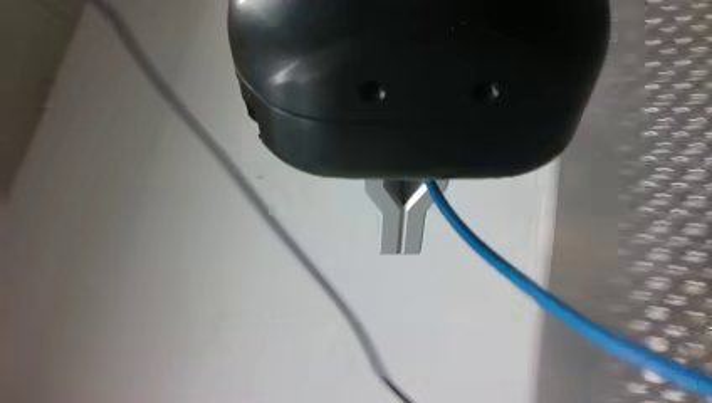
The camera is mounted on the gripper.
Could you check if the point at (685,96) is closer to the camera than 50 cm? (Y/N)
Y
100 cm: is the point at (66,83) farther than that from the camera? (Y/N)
N
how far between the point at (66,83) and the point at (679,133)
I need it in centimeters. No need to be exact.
76
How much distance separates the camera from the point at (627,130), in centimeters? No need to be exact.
38
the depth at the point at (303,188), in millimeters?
500
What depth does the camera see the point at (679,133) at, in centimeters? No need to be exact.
37
